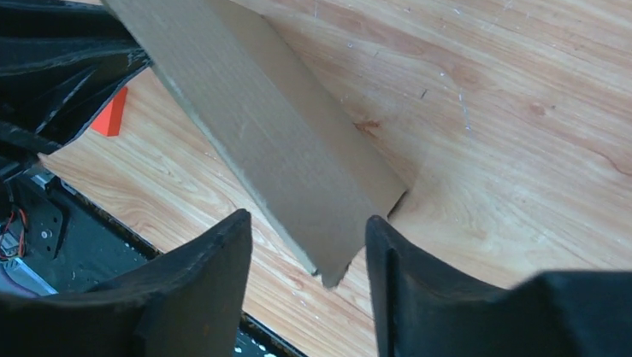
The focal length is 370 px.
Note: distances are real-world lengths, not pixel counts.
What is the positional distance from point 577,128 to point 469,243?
0.327 ft

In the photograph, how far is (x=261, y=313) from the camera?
13.19 inches

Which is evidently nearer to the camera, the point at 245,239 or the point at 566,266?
the point at 245,239

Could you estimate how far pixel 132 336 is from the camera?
0.184 ft

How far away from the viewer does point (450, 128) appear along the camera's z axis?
0.817 ft

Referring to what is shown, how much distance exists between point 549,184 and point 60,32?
29.3 centimetres

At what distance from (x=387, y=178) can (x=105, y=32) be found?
0.189m

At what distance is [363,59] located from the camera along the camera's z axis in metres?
0.264

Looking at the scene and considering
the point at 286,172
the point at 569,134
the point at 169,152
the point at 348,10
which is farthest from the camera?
the point at 169,152

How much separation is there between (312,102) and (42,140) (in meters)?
0.149

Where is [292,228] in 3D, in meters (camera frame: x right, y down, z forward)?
(-0.011, 0.023, 0.171)

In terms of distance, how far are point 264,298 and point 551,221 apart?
0.235 metres

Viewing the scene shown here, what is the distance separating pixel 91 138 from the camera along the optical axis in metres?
0.383

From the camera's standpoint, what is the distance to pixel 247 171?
0.578 feet

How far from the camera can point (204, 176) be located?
335 millimetres

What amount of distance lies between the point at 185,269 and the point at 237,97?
0.120 meters

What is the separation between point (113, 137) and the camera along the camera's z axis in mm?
371

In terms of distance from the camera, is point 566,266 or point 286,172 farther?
point 566,266

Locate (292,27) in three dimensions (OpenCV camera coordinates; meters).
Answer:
(-0.018, -0.116, 0.281)

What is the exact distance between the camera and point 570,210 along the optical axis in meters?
0.229

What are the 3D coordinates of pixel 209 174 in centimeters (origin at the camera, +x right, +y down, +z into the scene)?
(-9.5, -0.3, 33.2)

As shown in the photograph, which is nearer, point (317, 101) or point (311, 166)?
point (311, 166)

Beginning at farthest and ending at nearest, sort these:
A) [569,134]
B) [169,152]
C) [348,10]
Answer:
[169,152] > [348,10] > [569,134]
